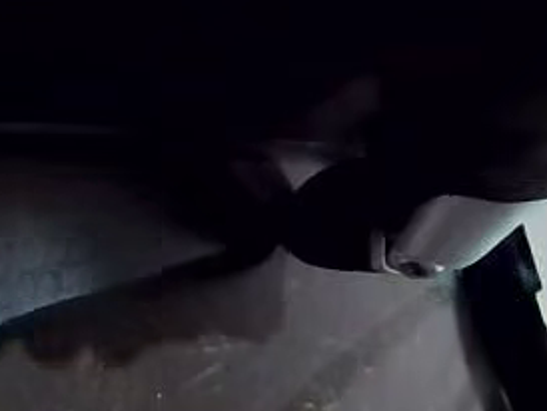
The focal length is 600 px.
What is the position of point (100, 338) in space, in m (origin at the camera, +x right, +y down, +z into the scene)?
(-0.027, 0.020, 0.089)

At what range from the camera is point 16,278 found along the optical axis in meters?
0.08

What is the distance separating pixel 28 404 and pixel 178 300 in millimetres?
31

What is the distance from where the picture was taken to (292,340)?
0.12 metres

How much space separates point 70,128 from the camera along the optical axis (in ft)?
0.28

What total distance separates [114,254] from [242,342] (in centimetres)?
3.2

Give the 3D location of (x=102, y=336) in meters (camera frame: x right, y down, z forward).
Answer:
(-0.027, 0.020, 0.089)

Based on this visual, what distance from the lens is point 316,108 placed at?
0.09m

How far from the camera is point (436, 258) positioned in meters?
0.10

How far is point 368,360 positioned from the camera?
15.0cm

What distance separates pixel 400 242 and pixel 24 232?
0.188 ft

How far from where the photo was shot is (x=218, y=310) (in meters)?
0.11

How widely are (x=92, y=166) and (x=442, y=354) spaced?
148 mm

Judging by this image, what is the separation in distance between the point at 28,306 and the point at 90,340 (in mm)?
11

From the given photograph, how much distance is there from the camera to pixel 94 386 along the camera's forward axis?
87mm

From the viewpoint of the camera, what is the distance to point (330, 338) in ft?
0.44

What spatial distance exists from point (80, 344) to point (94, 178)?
2.5cm

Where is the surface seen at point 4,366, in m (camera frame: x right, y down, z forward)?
(-0.037, 0.022, 0.077)
